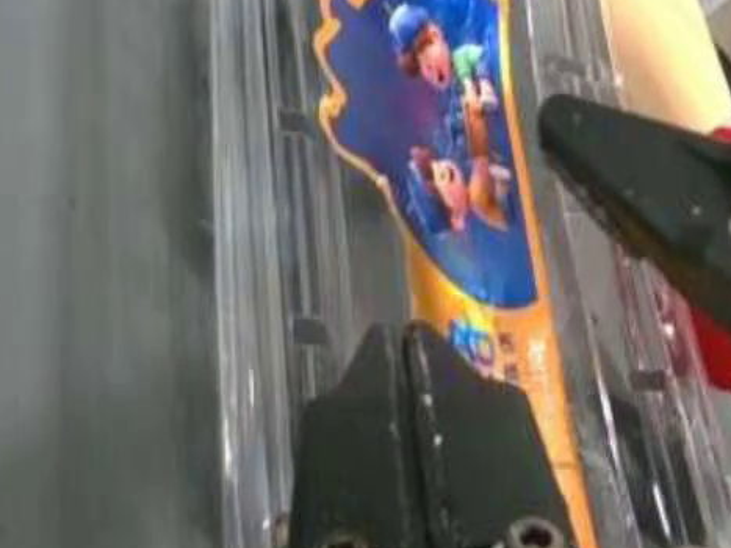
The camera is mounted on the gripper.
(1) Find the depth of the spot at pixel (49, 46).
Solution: 14.4 centimetres
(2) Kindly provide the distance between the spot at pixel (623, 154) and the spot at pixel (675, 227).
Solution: 1.6 centimetres
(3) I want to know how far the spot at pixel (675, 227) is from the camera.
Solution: 13.1 centimetres
